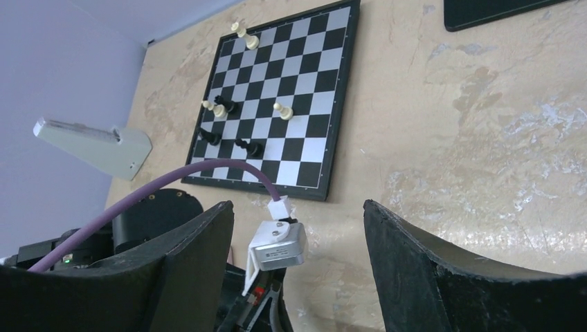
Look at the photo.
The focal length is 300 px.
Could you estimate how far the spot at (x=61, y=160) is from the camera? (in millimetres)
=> 727 millimetres
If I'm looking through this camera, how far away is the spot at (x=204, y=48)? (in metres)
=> 0.692 metres
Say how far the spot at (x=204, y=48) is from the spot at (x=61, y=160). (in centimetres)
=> 44.6 centimetres
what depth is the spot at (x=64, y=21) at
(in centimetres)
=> 74.8 centimetres
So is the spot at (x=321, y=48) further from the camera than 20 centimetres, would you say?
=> Yes
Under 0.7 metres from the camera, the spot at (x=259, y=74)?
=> Yes
